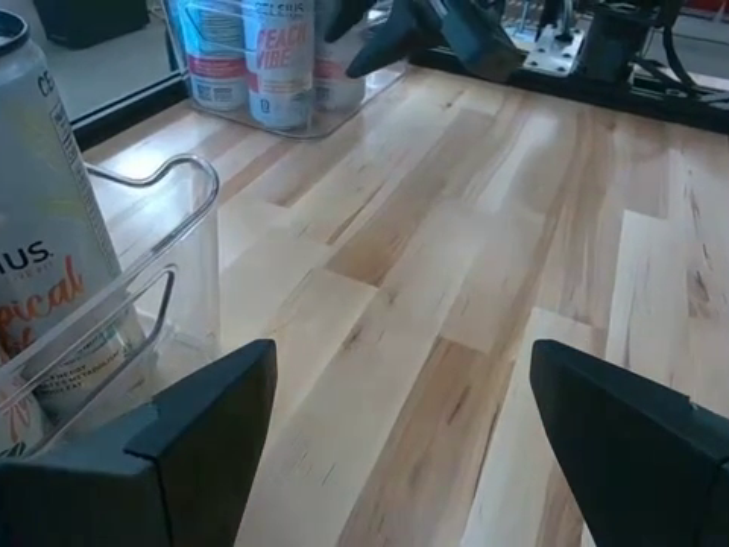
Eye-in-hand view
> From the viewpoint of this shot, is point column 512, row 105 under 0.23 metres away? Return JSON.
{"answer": false}
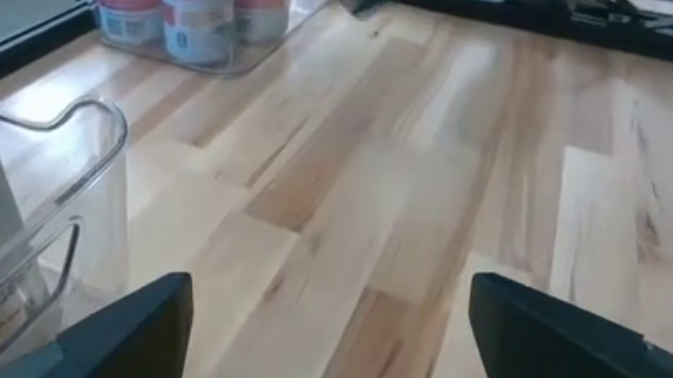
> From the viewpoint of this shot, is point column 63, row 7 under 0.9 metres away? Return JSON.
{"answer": true}
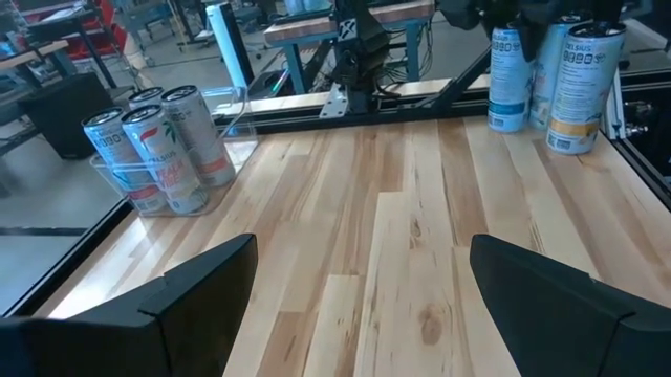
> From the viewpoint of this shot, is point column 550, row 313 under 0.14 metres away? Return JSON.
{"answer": true}
